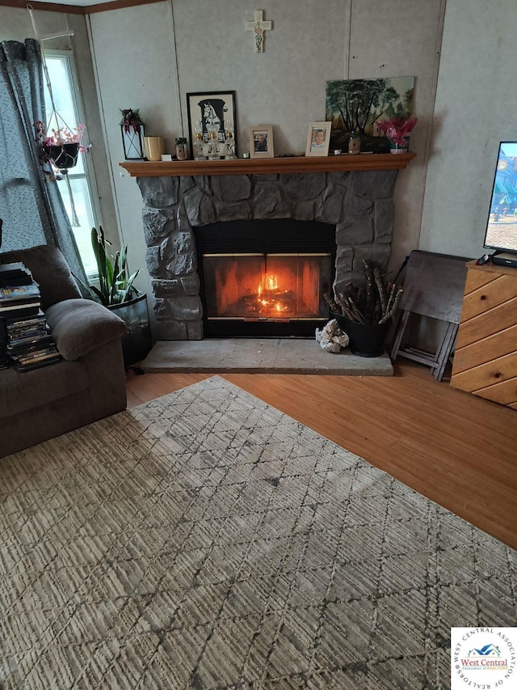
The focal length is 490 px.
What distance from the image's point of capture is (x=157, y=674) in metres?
1.43

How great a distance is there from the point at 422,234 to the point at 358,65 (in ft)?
3.65

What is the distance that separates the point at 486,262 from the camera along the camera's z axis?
2.70 metres

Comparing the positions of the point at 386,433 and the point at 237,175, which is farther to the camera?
the point at 237,175

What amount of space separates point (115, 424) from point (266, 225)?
1.70 m

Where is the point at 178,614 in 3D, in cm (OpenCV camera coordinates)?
(-26, 89, 161)

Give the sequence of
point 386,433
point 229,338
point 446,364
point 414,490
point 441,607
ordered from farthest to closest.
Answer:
point 229,338 → point 446,364 → point 386,433 → point 414,490 → point 441,607

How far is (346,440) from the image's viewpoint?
2.52m

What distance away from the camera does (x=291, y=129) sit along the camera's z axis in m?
3.16

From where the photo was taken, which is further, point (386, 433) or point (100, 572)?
point (386, 433)

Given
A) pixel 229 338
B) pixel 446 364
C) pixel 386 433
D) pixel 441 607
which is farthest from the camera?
pixel 229 338

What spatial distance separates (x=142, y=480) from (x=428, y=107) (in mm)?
2688

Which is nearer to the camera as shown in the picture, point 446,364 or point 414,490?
point 414,490

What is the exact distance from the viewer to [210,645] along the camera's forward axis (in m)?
1.50

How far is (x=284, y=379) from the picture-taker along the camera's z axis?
10.4 ft

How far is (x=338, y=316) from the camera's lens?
11.2 ft

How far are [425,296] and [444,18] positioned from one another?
1586mm

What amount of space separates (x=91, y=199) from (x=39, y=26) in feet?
3.54

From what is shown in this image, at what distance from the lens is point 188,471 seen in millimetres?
2311

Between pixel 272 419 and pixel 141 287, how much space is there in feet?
5.73

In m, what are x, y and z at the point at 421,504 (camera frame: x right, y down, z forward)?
(0.68, 0.67, 2.05)

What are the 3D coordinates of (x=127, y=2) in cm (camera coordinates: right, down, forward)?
(-83, -217, 310)

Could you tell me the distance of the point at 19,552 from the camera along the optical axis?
188 centimetres
